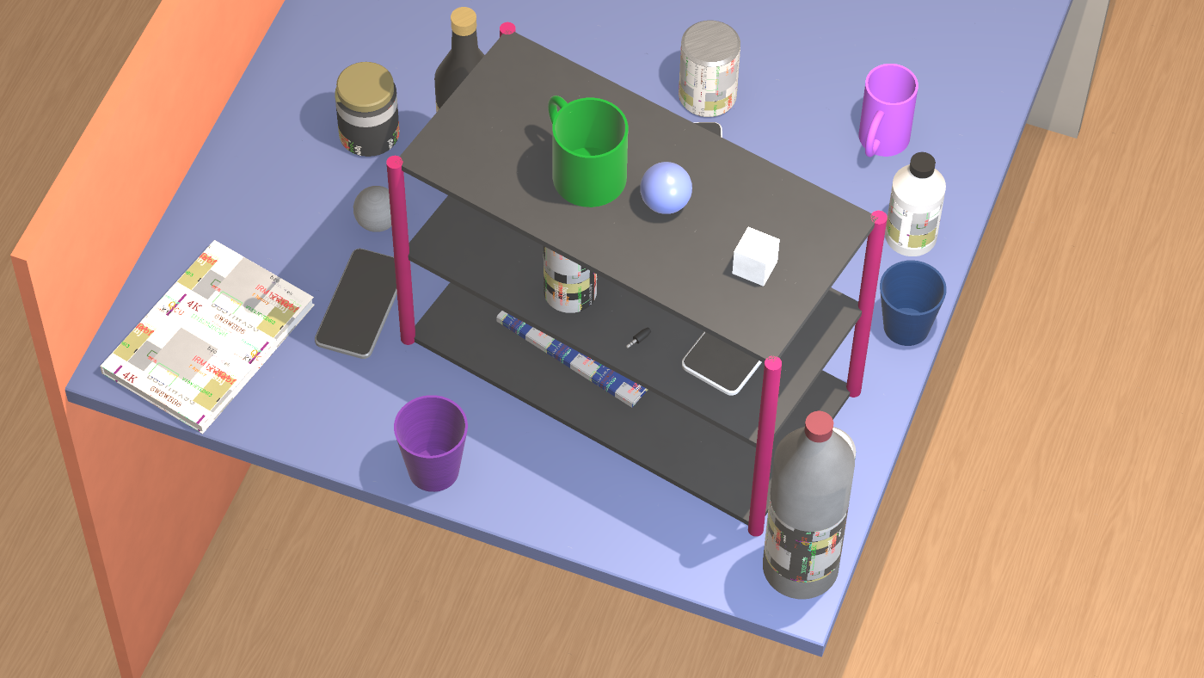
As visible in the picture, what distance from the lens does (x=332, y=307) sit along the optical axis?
370.7 centimetres

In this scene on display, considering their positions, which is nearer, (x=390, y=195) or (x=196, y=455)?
(x=390, y=195)

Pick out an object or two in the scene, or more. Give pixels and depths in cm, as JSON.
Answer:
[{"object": "book", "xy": [207, 336], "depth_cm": 367.1}, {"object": "ball", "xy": [373, 209], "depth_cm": 373.6}]

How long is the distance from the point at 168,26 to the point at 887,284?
906mm

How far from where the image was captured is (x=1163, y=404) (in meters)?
4.553

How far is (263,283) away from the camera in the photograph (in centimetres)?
371.5

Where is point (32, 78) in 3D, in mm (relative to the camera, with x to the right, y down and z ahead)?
(-904, -413, 4868)

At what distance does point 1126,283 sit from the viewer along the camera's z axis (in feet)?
15.330

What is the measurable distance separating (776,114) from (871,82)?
0.142m

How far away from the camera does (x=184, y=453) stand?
4.165 meters

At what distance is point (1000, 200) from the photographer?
4756 millimetres

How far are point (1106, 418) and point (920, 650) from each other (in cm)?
48.7

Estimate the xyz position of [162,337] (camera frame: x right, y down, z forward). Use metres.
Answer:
(-0.525, -0.002, 3.670)

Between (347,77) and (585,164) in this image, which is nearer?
(585,164)

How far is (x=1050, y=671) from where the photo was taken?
14.131 feet

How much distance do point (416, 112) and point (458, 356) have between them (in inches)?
14.96

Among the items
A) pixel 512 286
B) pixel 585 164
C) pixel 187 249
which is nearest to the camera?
pixel 585 164

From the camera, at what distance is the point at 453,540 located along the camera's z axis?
14.479ft
